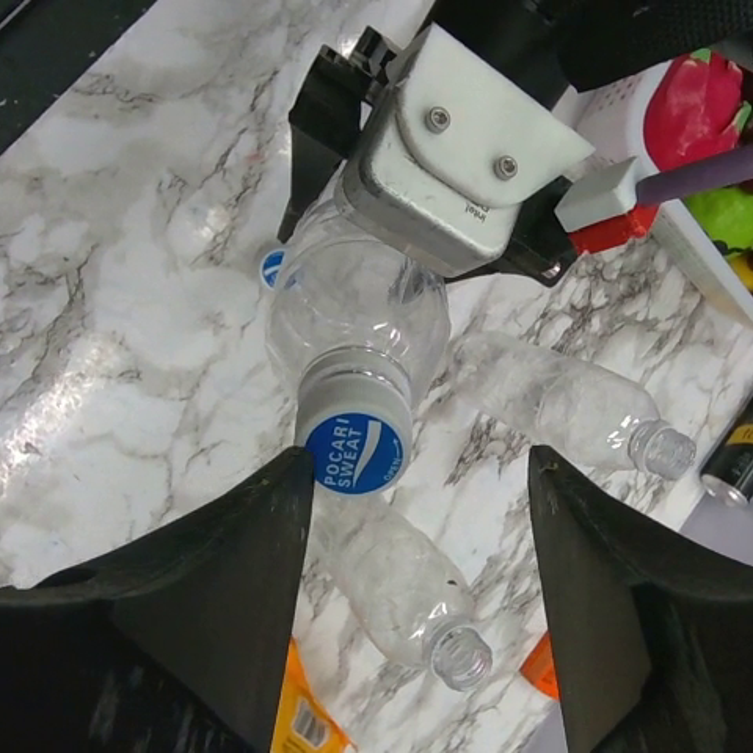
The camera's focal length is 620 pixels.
I need the width of the cap at (353, 411). Answer in centimeters. Format: JSON
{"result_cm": 2.8}
Please tell me the depth of the cap at (353, 411) as seen from the camera. Answer in centimeters. Format: JSON
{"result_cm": 14.7}
Does the bottle at (356, 338) or the yellow snack bag at (305, 728) sit farther from the camera? Format: JSON
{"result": "yellow snack bag"}
